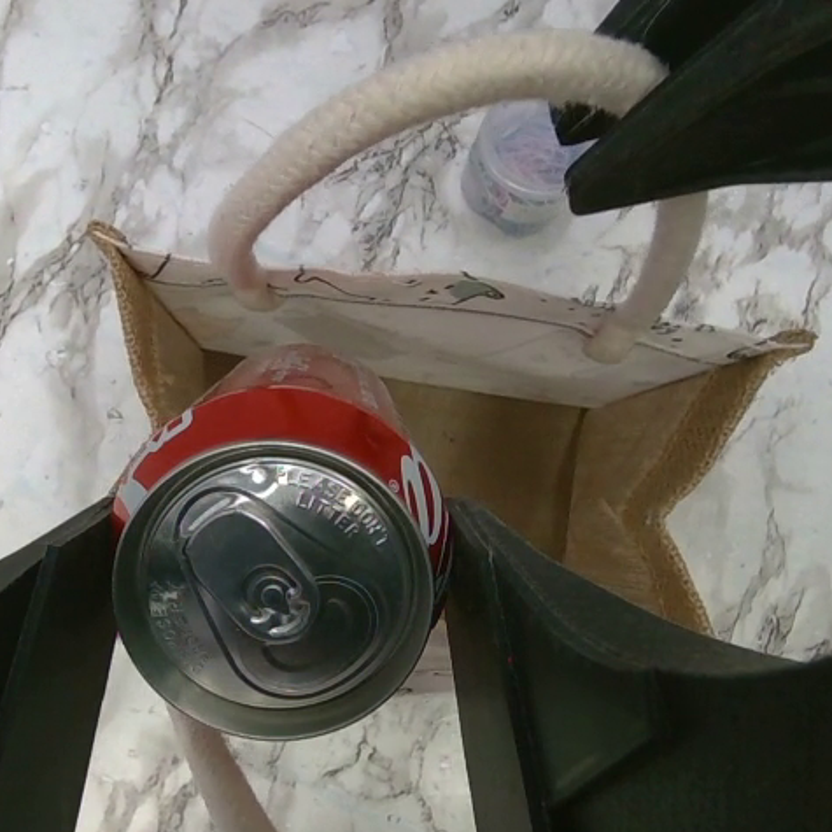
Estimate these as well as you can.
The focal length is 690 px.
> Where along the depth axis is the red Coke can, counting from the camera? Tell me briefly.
In camera coordinates, the red Coke can has a depth of 112 mm.
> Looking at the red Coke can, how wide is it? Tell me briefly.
The red Coke can is roughly 61 mm across.
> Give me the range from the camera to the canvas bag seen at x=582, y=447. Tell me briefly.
The depth of the canvas bag seen at x=582, y=447 is 339 mm.
